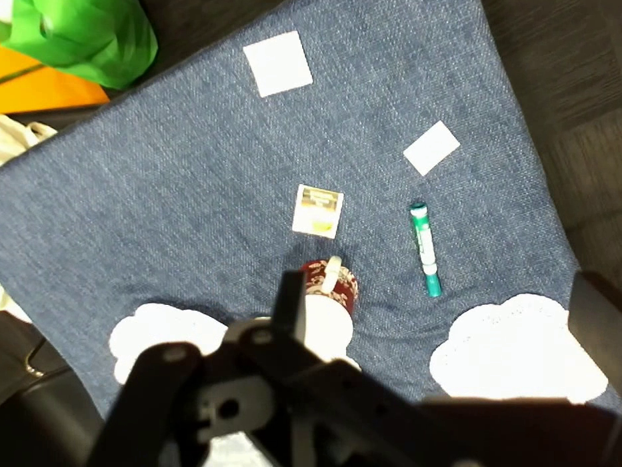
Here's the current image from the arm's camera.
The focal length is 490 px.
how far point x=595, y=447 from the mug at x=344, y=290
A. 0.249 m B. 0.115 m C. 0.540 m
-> C
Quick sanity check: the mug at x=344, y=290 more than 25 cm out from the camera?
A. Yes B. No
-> A
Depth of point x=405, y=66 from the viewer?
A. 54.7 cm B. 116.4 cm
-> A
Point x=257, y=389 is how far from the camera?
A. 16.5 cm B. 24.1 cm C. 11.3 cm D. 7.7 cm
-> C
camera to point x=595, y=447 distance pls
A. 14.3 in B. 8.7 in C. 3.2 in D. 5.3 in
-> C
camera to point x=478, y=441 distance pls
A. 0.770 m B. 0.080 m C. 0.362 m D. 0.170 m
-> B
